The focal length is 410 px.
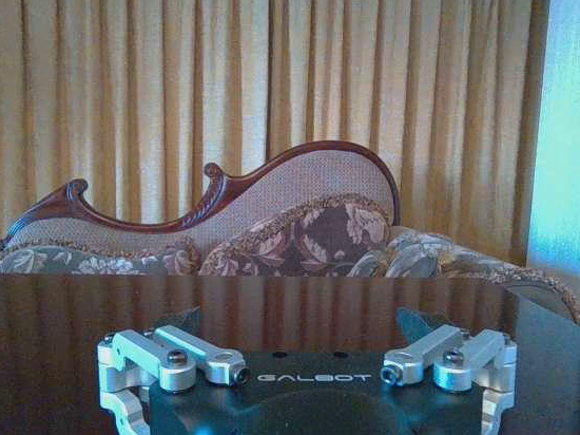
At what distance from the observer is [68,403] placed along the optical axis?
0.912 feet

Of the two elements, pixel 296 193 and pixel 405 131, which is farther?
pixel 405 131

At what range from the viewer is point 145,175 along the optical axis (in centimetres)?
224.0

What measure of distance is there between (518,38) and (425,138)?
2.510 ft

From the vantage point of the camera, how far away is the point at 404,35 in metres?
2.301

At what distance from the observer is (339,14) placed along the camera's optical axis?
89.13 inches

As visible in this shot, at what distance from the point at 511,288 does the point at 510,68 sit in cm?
190.5

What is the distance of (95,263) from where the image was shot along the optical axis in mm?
1483

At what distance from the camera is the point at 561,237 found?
1.824m

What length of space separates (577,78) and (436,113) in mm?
730

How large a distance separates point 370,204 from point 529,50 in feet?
5.216

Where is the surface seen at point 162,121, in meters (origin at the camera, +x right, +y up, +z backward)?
(-0.684, 0.515, -2.204)

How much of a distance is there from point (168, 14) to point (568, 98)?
196.0cm

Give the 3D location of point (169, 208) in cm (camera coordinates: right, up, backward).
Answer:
(-66.9, 5.0, -227.1)

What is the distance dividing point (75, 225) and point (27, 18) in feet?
4.047

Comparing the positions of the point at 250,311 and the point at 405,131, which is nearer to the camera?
the point at 250,311

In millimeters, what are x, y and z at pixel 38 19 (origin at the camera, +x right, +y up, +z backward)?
(-1300, 1024, -2087)

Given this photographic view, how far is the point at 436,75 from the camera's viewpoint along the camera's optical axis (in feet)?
7.701

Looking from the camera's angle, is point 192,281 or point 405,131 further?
point 405,131

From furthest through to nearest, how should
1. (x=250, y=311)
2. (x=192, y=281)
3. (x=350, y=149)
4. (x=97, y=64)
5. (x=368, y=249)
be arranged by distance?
(x=97, y=64)
(x=350, y=149)
(x=368, y=249)
(x=192, y=281)
(x=250, y=311)

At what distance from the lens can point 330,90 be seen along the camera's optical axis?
2310 mm

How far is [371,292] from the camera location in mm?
545

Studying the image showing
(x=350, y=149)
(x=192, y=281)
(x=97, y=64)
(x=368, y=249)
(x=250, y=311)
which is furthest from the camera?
(x=97, y=64)
